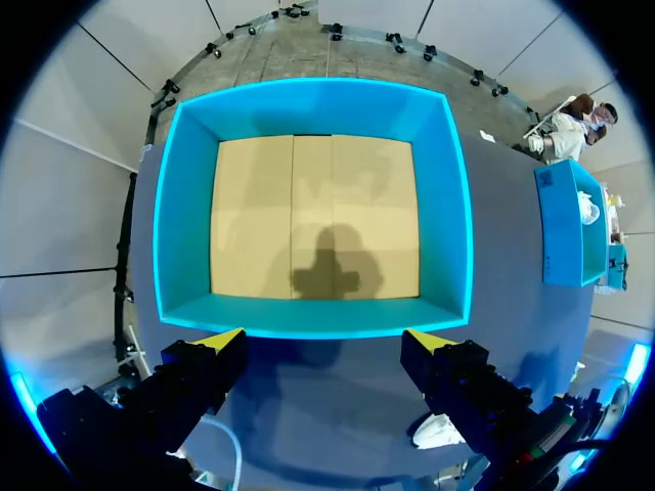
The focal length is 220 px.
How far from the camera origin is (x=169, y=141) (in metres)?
0.206

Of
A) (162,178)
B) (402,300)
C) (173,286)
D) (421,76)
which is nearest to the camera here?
(162,178)

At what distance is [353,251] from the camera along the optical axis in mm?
342

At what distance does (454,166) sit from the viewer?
0.215 metres

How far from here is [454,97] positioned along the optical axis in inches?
44.87

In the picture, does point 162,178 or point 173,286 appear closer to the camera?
point 162,178

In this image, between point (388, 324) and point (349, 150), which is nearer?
point (388, 324)

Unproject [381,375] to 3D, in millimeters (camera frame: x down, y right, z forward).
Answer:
(232, 102, 342)

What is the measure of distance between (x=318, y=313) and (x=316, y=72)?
1.576 metres

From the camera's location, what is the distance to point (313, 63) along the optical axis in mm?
1130

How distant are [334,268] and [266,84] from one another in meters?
0.288

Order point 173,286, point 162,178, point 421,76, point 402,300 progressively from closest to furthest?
point 162,178 → point 173,286 → point 402,300 → point 421,76

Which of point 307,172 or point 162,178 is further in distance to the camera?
point 307,172

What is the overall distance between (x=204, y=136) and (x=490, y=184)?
21.96 inches

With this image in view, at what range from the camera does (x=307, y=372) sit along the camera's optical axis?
342mm

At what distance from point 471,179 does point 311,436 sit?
0.633 m

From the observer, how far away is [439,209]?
0.886 feet

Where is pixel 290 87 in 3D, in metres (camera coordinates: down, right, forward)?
(-0.207, -0.046, 0.216)

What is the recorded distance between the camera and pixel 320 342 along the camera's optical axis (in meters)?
0.342

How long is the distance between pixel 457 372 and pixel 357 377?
34.9cm

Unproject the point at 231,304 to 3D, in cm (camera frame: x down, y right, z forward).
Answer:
(7.8, -13.6, 28.5)

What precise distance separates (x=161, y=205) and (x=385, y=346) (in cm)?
40.4

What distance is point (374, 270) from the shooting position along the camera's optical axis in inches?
13.50
